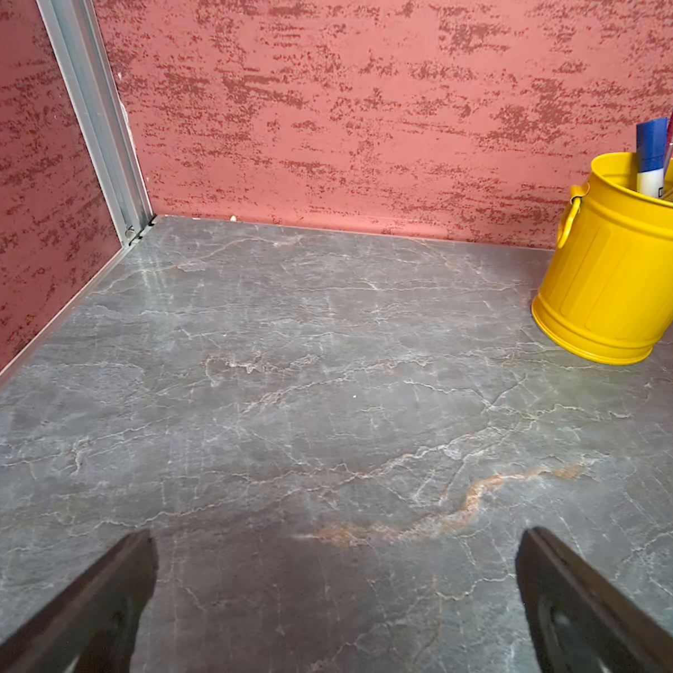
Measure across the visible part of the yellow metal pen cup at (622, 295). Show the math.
Actual span: about 11.3 cm
Opposite edges: (594, 360), (664, 201)
Span in the image = sqrt((664 - 594)^2 + (360 - 201)^2) = 174 px
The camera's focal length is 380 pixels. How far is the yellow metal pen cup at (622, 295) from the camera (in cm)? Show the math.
Distance = focal length * actual span / span in the image = 380 * 11.3 / 174 = 24.7 cm
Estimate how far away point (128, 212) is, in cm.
44.0
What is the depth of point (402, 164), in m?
0.404
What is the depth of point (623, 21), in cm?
31.4
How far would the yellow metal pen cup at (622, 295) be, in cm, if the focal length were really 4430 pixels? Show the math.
Distance = focal length * actual span / span in the image = 4430 * 11.3 / 174 = 287.7 cm
